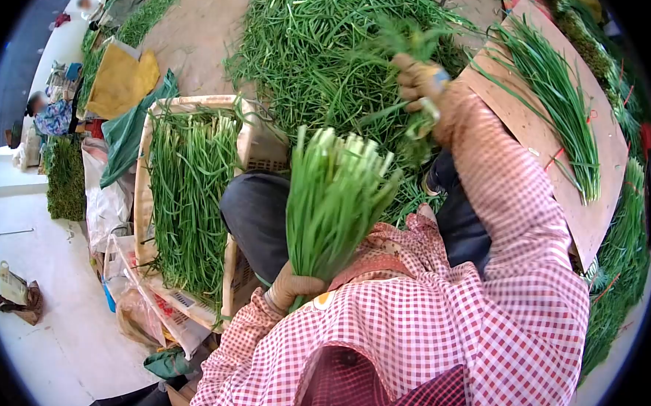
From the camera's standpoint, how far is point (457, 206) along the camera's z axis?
1.204ft

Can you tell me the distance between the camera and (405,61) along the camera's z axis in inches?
9.96

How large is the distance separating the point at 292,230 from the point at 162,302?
0.801m

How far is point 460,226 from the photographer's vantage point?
0.344m

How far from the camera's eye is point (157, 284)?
62.3cm

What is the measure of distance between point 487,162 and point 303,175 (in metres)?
0.255

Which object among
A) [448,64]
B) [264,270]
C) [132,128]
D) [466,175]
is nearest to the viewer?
[466,175]

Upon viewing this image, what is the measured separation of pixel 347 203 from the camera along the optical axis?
0.995 feet

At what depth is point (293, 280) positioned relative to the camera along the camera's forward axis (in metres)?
0.327

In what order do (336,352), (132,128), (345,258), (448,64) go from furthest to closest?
1. (132,128)
2. (448,64)
3. (345,258)
4. (336,352)

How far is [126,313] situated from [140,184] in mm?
566

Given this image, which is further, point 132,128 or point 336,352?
point 132,128

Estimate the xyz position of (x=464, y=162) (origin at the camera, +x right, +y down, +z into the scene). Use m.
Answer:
(0.187, -0.053, 0.258)

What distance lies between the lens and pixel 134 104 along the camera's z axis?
1010 mm

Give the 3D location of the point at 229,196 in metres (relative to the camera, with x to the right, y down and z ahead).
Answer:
(-0.182, -0.013, 0.404)

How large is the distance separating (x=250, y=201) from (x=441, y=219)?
357mm

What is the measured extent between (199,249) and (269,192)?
0.348 metres

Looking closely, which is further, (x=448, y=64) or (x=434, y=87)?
(x=448, y=64)

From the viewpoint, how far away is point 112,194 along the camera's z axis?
95.3cm

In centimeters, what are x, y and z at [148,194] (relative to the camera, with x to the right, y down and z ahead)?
(-64.8, -2.7, 64.1)

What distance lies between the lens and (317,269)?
0.334m

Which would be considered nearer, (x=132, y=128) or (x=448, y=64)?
(x=448, y=64)

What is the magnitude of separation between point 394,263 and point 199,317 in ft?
2.058
